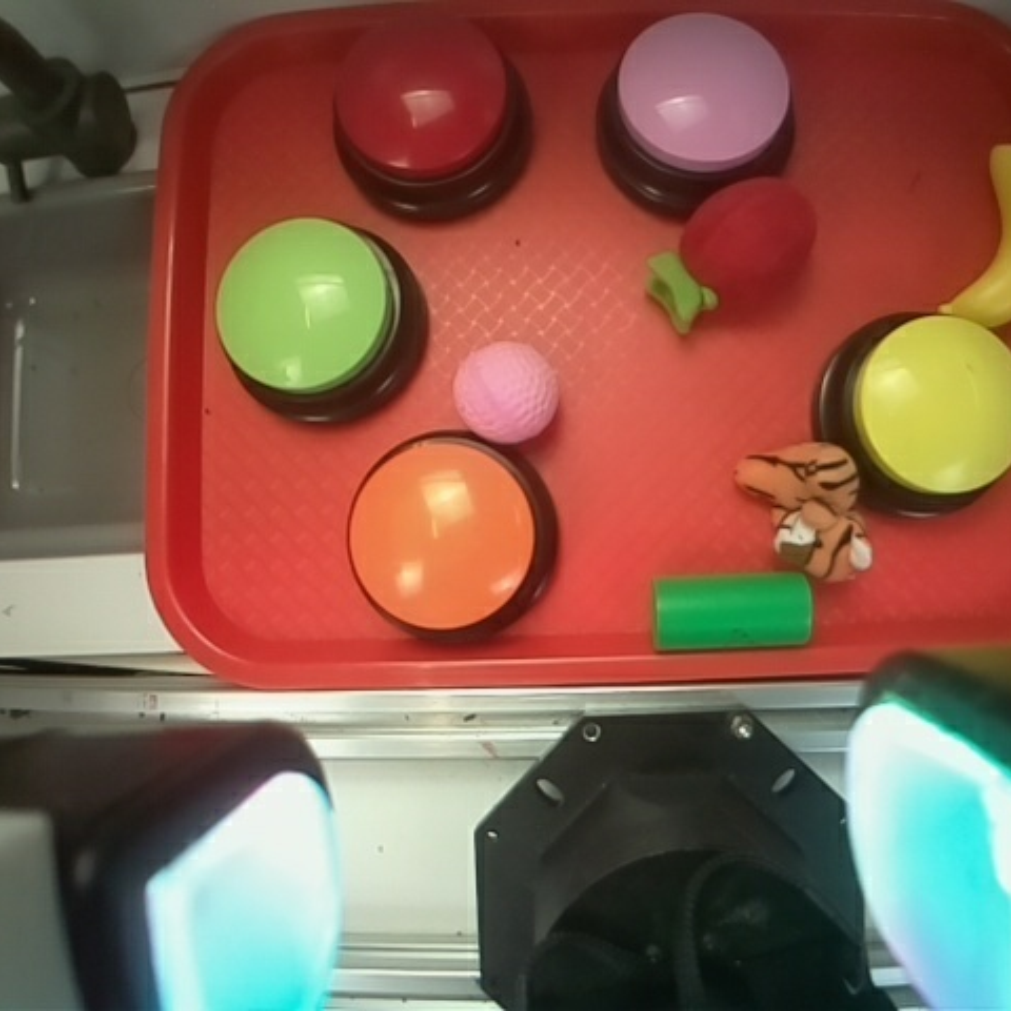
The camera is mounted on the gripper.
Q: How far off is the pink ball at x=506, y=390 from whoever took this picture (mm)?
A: 262 millimeters
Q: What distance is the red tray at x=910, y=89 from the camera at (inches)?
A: 12.1 inches
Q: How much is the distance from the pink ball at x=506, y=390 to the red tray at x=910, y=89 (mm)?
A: 238 millimeters
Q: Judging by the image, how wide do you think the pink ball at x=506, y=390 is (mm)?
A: 39 millimeters
